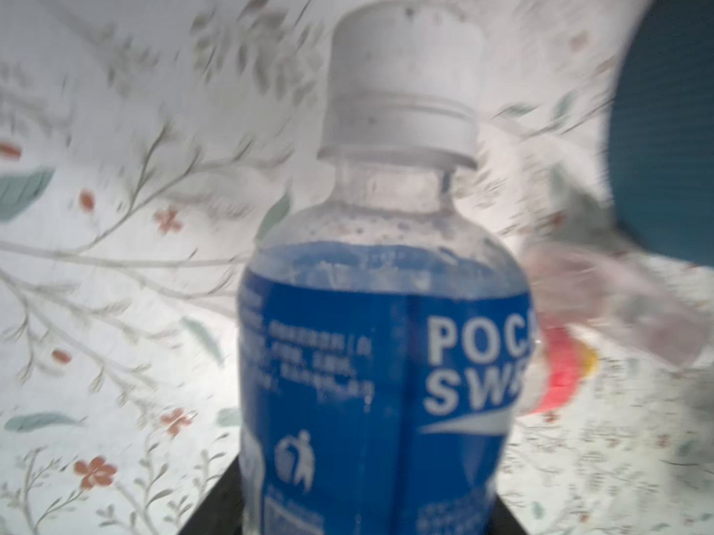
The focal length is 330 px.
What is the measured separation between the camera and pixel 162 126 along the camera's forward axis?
153 mm

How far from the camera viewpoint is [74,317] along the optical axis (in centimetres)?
15.6

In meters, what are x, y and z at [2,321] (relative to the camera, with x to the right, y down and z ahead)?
(-0.162, 0.023, 0.147)

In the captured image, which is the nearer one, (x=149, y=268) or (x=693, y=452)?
(x=149, y=268)

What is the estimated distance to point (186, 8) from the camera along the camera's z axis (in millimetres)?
148

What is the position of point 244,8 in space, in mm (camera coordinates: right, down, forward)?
(-52, -111, 155)

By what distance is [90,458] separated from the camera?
171 millimetres

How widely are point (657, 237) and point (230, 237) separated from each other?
0.953 ft

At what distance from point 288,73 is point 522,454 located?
1.057 feet

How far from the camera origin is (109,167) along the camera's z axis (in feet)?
0.490

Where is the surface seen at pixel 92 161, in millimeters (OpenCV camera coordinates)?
(-118, -44, 147)

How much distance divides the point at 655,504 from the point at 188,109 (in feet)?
1.891

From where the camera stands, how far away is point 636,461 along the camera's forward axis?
0.347 meters

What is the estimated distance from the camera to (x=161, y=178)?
0.515 feet

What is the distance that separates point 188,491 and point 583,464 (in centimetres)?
34.7

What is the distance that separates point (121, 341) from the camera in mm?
165

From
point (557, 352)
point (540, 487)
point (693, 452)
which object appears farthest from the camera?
point (693, 452)

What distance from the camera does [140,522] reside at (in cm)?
18.6

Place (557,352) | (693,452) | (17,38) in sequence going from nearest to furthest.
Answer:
(17,38)
(557,352)
(693,452)

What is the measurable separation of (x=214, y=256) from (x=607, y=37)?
0.914 ft

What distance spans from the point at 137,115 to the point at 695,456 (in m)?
0.608

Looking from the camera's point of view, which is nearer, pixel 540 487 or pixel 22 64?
pixel 22 64

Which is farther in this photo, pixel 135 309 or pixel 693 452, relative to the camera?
pixel 693 452
